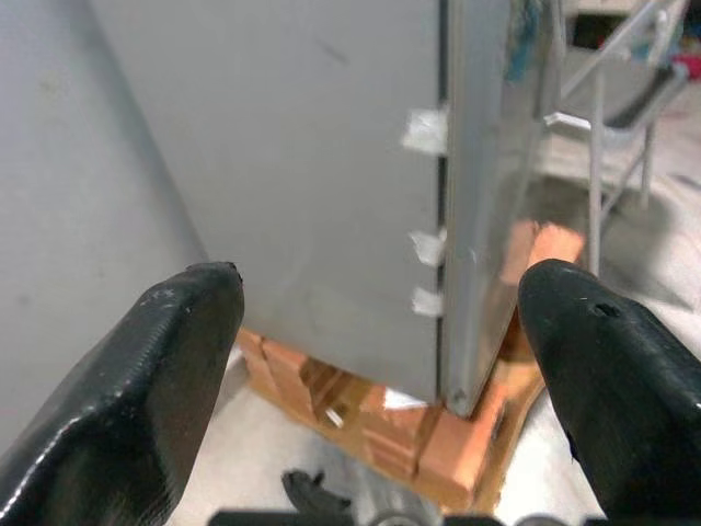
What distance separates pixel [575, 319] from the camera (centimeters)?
It's roughly 7.9 centimeters from the lens.
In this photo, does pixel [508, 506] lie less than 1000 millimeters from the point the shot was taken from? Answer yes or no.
yes
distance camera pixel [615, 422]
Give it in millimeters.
It's roughly 68 millimeters from the lens.
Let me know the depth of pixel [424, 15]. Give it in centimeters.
Estimated at 29.3 centimeters.
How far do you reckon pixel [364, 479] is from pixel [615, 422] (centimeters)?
Somewhere around 79.1 centimeters.
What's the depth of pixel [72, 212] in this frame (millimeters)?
It's roughly 573 millimeters from the lens.
